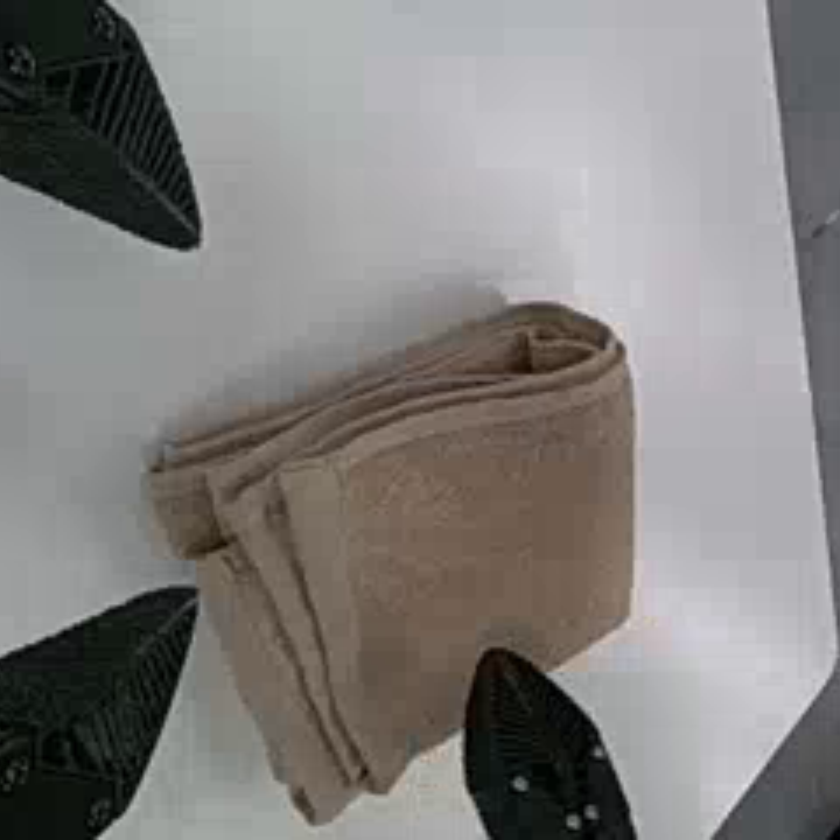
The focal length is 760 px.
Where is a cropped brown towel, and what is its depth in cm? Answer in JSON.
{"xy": [400, 516], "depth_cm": 30.2}
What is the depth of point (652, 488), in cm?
48.2
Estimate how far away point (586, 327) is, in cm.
33.0
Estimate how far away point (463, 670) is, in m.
0.348
